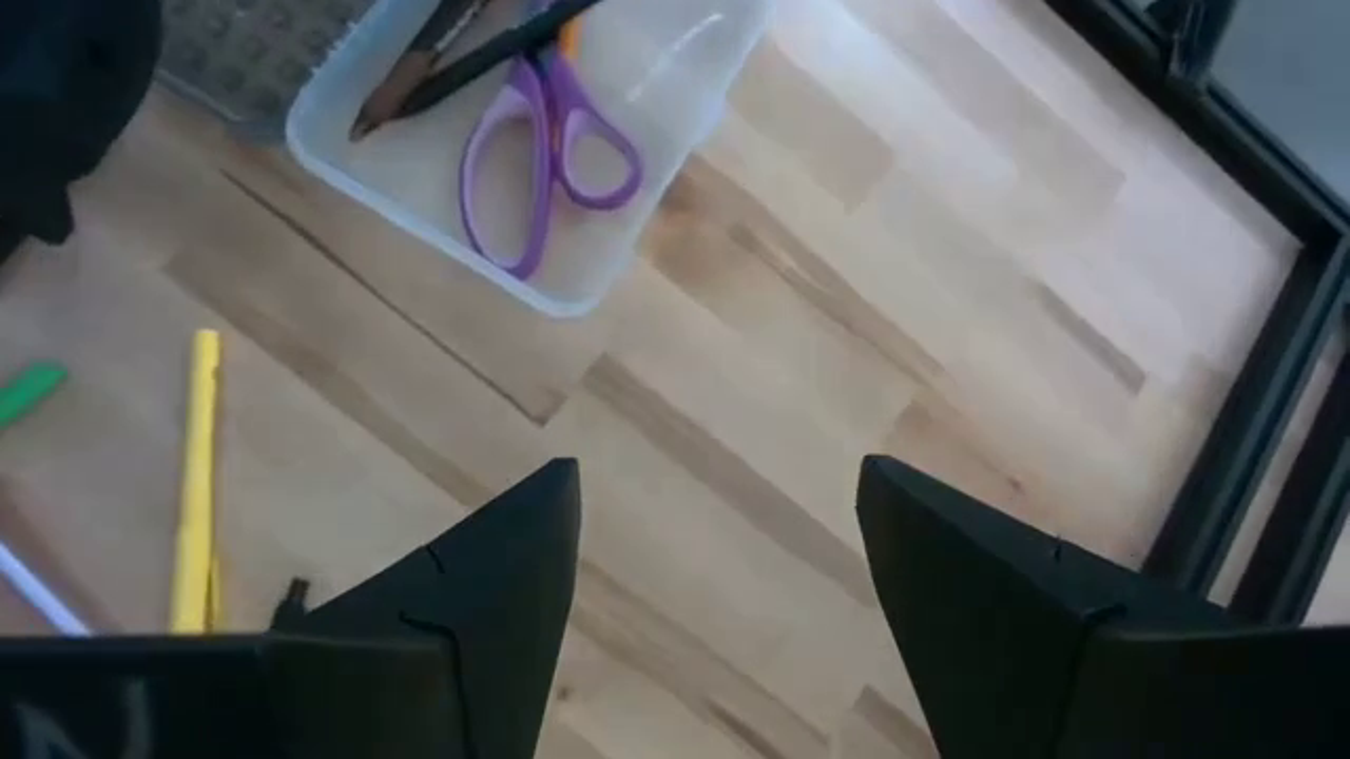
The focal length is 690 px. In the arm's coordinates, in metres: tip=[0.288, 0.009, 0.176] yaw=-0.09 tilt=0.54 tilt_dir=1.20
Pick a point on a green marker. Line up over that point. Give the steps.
Green marker: at (39, 378)
Spot straight below the gripper: (622, 489)
Error right in the picture ~ -0.220 m
Error up in the picture ~ 0.039 m
Picture right, in the arm's axes = (cos(yaw), sin(yaw)) = (cos(-0.09), sin(-0.09)) = (0.996, -0.090)
Picture up, in the arm's axes = (-sin(yaw), cos(yaw)) = (0.090, 0.996)
Move = error right * picture right + error up * picture up = -0.220 * (0.996, -0.090) + 0.039 * (0.090, 0.996) = (-0.216, 0.059) m
New position = tip + move = (0.288, 0.009) + (-0.216, 0.059) = (0.072, 0.068) m
Distance to move = sqrt((-0.216)**2 + 0.059**2) = 0.224 m
Lined up already (within 0.02 m)? 0.224 >= 0.02, so no
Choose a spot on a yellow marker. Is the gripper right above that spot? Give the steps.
Yellow marker: at (190, 620)
Spot straight below the gripper: (622, 489)
Error right in the picture ~ -0.160 m
Error up in the picture ~ -0.049 m
Picture right, in the arm's axes = (cos(yaw), sin(yaw)) = (cos(-0.09), sin(-0.09)) = (0.996, -0.090)
Picture up, in the arm's axes = (-sin(yaw), cos(yaw)) = (0.090, 0.996)
Move = error right * picture right + error up * picture up = -0.160 * (0.996, -0.090) + (-0.049) * (0.090, 0.996) = (-0.164, -0.034) m
New position = tip + move = (0.288, 0.009) + (-0.164, -0.034) = (0.124, -0.025) m
Distance to move = sqrt((-0.164)**2 + (-0.034)**2) = 0.167 m
Lined up (within 0.02 m)? 0.167 >= 0.02, so no
